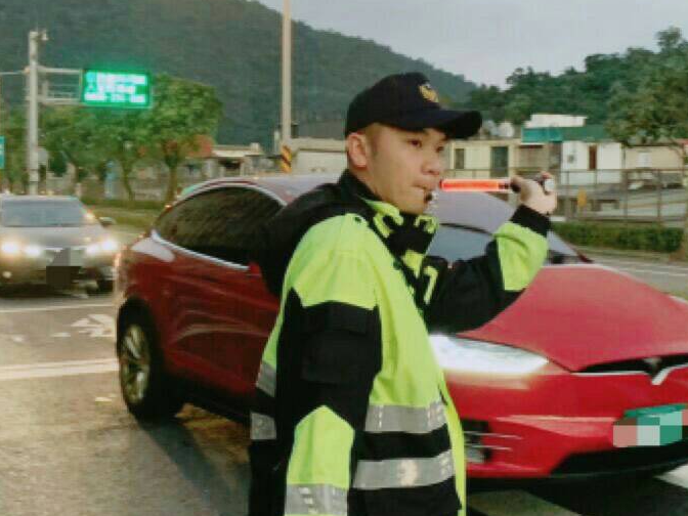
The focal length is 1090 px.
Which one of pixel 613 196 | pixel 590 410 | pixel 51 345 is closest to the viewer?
pixel 590 410

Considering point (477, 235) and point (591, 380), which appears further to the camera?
point (477, 235)

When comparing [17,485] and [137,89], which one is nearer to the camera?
[17,485]

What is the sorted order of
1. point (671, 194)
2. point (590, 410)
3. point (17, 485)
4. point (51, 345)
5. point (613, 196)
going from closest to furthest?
point (590, 410) → point (17, 485) → point (51, 345) → point (613, 196) → point (671, 194)

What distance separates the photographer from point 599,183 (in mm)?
40084

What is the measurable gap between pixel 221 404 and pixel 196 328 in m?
0.54

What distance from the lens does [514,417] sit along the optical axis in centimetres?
473

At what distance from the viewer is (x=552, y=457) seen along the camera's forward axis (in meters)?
4.72

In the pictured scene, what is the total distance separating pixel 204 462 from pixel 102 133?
58.8 m

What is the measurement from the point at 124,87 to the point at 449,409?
148 feet

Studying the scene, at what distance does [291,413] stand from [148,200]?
7081cm

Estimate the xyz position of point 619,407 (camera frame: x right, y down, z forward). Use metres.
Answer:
(1.23, 0.67, 4.77)

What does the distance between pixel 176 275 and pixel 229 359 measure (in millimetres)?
1040

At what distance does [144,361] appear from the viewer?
302 inches

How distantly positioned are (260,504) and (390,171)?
0.75 m

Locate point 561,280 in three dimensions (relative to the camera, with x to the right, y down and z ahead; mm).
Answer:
(1126, 114, 5557)

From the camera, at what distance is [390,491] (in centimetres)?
214

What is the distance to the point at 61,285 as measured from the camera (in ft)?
53.9

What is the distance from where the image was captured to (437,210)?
6.61m

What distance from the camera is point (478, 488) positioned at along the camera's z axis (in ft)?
15.8

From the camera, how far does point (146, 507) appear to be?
5.78 m

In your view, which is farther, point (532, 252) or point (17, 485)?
point (17, 485)

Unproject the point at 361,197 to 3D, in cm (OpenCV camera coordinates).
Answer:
(4, -13, 239)
